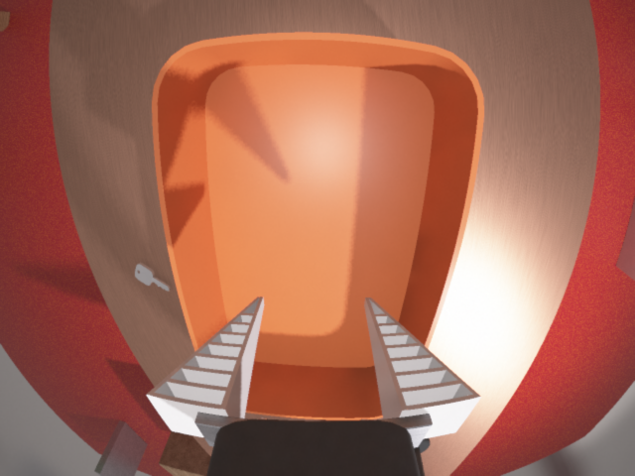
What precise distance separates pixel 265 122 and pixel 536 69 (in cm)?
24.7

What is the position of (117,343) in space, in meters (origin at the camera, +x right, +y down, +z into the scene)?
(-1.254, 0.663, 1.364)

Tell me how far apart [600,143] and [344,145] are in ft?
4.799

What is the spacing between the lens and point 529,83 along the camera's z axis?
17.3 centimetres

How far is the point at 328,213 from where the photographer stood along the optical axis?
228mm

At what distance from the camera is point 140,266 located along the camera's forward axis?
25.8 cm

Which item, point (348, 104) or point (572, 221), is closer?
point (348, 104)

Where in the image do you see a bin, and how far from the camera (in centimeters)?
(315, 199), 22.4 centimeters

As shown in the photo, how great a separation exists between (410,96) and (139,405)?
2.597m

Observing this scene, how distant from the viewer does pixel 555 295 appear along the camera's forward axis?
0.262 meters

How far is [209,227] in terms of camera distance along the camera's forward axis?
231mm

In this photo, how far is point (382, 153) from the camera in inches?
8.13

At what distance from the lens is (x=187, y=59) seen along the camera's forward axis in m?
0.126

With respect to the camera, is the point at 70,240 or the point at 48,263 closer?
the point at 70,240

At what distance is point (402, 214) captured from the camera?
22.6 centimetres

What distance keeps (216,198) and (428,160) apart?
177mm

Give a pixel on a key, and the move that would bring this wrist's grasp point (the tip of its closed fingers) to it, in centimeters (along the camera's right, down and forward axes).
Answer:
(149, 277), offset (-17.8, 0.1, 8.6)

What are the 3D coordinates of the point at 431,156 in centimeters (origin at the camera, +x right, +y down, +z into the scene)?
(9.0, -6.5, 20.3)

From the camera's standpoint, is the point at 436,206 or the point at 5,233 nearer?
the point at 436,206
